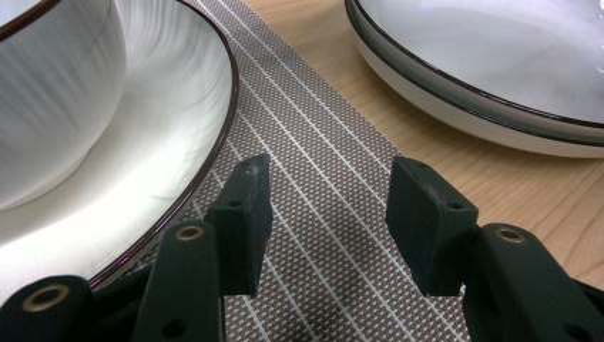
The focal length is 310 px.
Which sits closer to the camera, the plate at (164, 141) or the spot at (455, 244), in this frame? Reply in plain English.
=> The spot at (455, 244), it seems.
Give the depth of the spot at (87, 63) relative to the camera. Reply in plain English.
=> Looks like 8.0 cm.
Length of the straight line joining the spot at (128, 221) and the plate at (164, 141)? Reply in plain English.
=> Around 3.7 cm, point to point.
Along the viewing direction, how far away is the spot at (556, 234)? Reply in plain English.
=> Depth: 12.1 cm.
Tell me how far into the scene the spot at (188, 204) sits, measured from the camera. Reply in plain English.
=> 12.1 cm, roughly.
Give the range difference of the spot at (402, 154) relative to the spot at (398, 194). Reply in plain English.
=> The spot at (402, 154) is farther by 5.0 cm.
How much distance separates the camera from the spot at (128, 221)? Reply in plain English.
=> About 10.8 cm.
